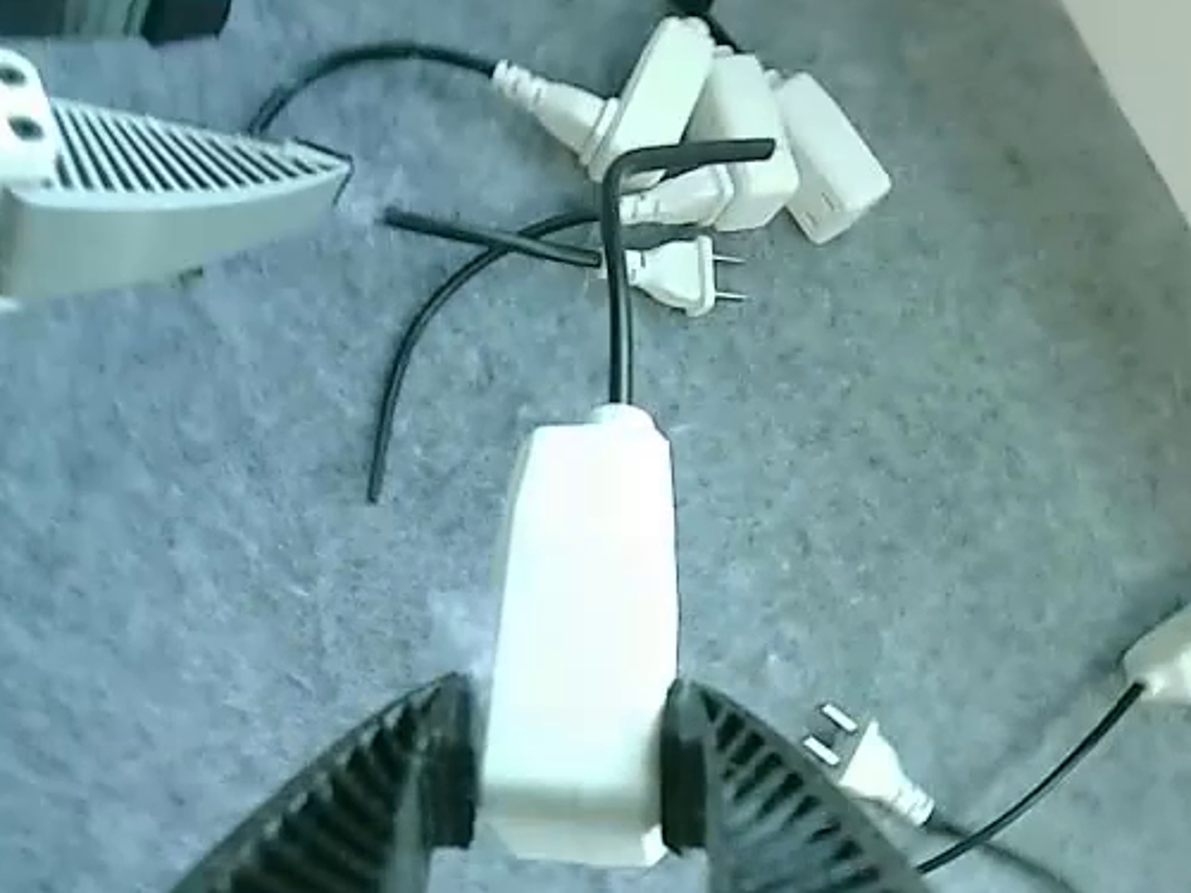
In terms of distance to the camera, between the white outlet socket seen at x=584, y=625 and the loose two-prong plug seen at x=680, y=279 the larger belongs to the loose two-prong plug.
